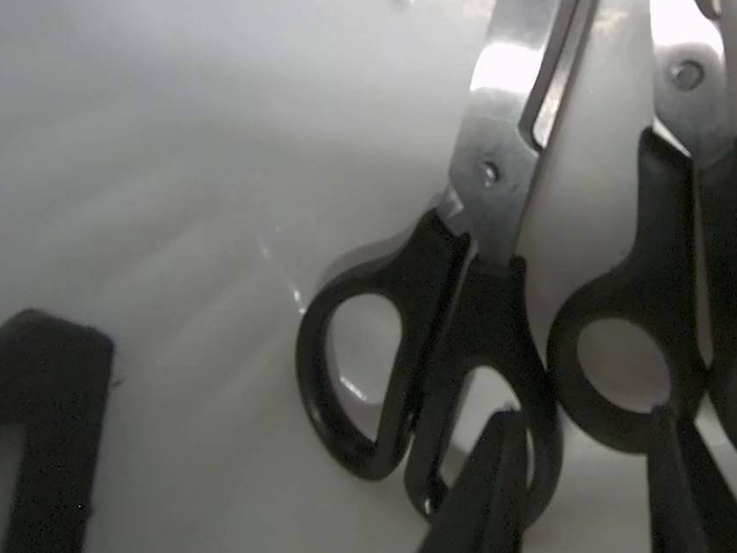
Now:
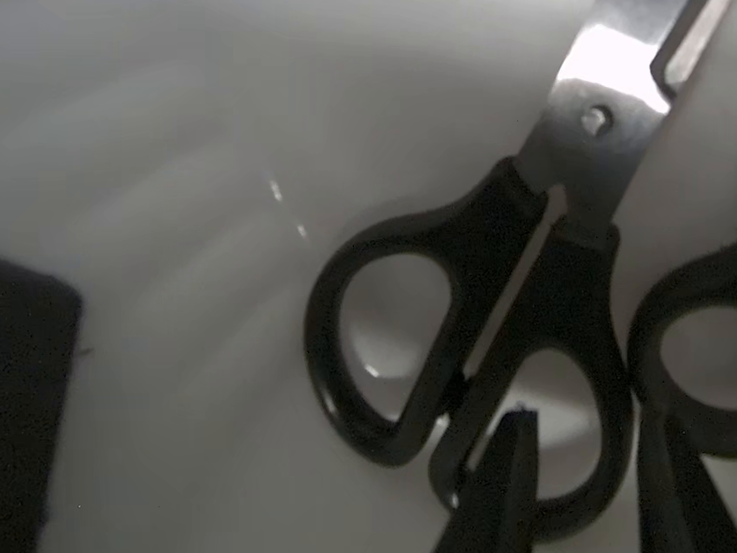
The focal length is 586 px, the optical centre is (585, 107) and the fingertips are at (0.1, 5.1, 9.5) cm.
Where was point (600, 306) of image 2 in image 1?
[518, 327]
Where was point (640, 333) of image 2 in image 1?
[555, 348]
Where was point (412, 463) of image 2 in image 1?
[391, 475]
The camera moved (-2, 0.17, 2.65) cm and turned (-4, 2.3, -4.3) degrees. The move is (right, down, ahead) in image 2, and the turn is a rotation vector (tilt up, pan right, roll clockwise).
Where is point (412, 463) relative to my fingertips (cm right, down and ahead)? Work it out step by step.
Same point in image 1: (391, 475)
Lens distortion: small, but non-square pixels can throw off triangulation
Depth ≈ 12.4 cm
Right of the camera ≈ -3.7 cm
Down from the camera ≈ 7.0 cm
Offset = (right, down, depth) - fingertips = (-3.7, 7.0, 12.4) - (0.1, 5.1, 9.5) = (-3.8, 1.9, 2.9) cm
Between the fingers? no
